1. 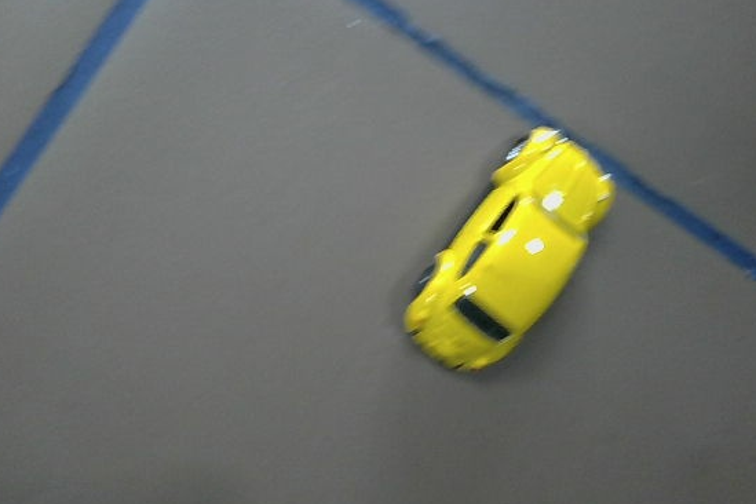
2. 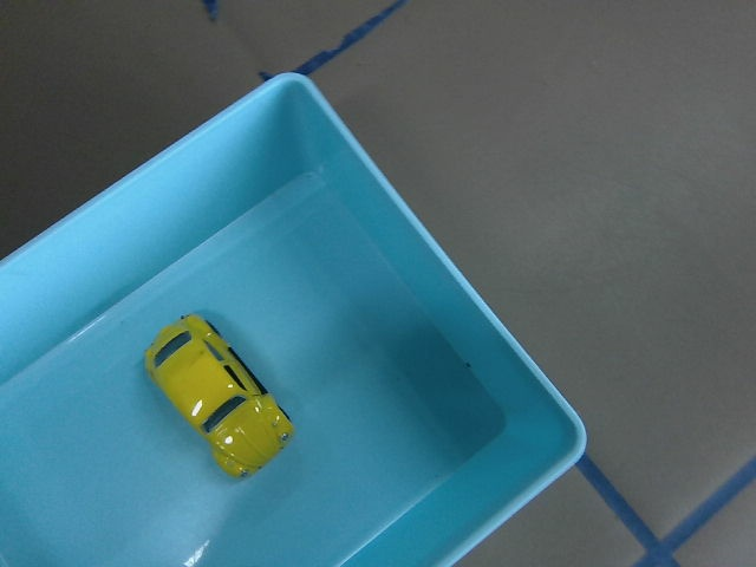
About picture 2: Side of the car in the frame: left.
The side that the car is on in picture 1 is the right.
